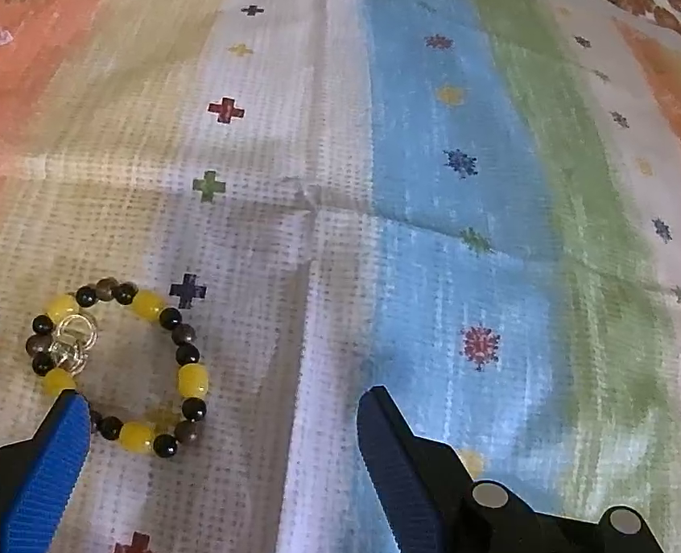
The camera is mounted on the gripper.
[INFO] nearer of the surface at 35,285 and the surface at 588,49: surface at 35,285
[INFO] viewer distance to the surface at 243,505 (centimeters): 17.4
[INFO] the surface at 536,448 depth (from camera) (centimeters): 21.9
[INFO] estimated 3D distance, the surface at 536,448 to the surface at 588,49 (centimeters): 40.9
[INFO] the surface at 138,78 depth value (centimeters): 26.3
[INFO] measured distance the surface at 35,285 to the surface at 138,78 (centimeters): 14.4
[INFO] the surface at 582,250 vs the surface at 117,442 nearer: surface at 117,442
